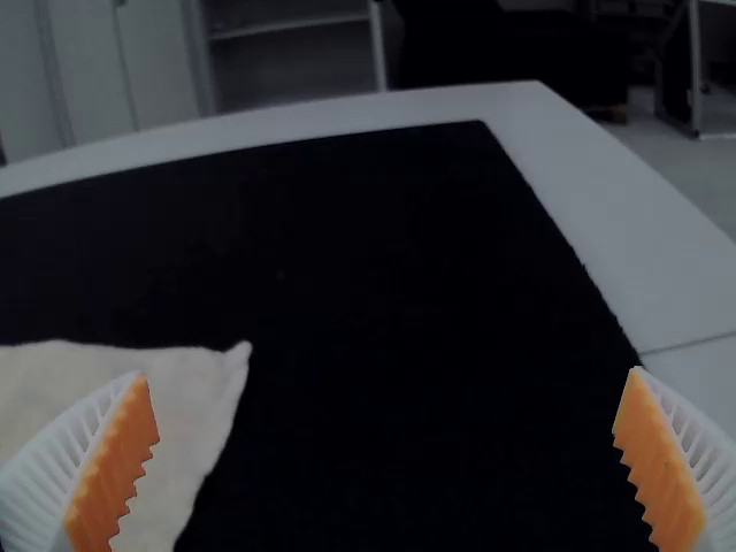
* **est. distance the towel at pixel <197, 403> to the spot at pixel <204, 67>:** 324 cm
* **line length the spot at pixel <117, 112> to the spot at pixel <16, 207>:** 287 cm
* **measured depth of the spot at pixel <583, 186>:** 68 cm
* **the spot at pixel <53, 336> range from camera:** 49 cm
* **the towel at pixel <197, 403> depth value:** 40 cm
* **measured depth of the spot at pixel <16, 207>:** 79 cm
* **the spot at pixel <204, 67> depth (from camera):** 324 cm
